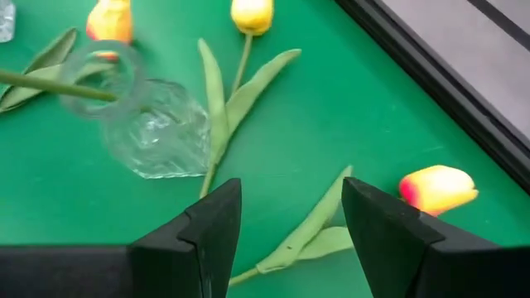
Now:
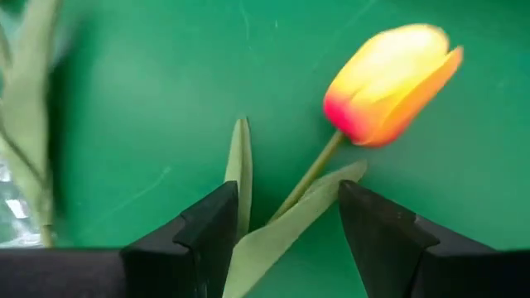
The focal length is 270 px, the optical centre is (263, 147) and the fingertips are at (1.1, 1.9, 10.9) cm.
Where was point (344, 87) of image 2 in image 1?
[415, 180]
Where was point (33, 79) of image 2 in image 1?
[257, 89]
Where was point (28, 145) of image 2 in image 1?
[232, 118]
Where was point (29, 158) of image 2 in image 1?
[228, 125]
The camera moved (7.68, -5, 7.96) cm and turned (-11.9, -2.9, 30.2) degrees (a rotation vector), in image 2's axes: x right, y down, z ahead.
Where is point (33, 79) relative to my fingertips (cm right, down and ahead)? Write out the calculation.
In image 1: (257, 89)
Lens distortion: small
With the camera's turn undone = (257, 89) rotated by (11.9, 2.9, -30.2) degrees = (225, 38)
Disparity in x = 225 - 33 = 192 px
Pixels from centre = 225 - 263 = -38 px
Depth = (focal length * move right - pixels from centre * move ahead) / disparity = (270 * 7.68 - (-38) * 7.96) / 192 = (2073.6 - (-302.48)) / 192 = 2376.08 / 192 = 12.4 cm
Right of the camera = (x - centre x) * depth / focal length = (33 - 263) * 12.4 / 270 = -10.6 cm
Down from the camera = (y - centre y) * depth / focal length = (79 - 147) * 12.4 / 270 = -3.1 cm
Offset = (right, down, depth) - fingertips = (-10.6, -3.1, 12.4) - (1.1, 1.9, 10.9) = (-11.7, -5.0, 1.5) cm
Would the fingertips close on that exact spot? no
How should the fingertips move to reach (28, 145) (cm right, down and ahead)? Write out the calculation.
In image 1: (232, 118)
Lens distortion: small
With the camera's turn undone = (232, 118) rotated by (11.9, 2.9, -30.2) degrees = (219, 79)
Disparity in x = 219 - 28 = 191 px
Pixels from centre = 219 - 263 = -44 px
Depth = (focal length * move right - pixels from centre * move ahead) / disparity = (270 * 7.68 - (-44) * 7.96) / 191 = (2073.6 - (-350.24)) / 191 = 2423.84 / 191 = 12.7 cm
Right of the camera = (x - centre x) * depth / focal length = (28 - 263) * 12.7 / 270 = -11.1 cm
Down from the camera = (y - centre y) * depth / focal length = (145 - 147) * 12.7 / 270 = -0.1 cm
Offset = (right, down, depth) - fingertips = (-11.1, -0.1, 12.7) - (1.1, 1.9, 10.9) = (-12.2, -2.0, 1.8) cm
Would the fingertips close on that exact spot? no
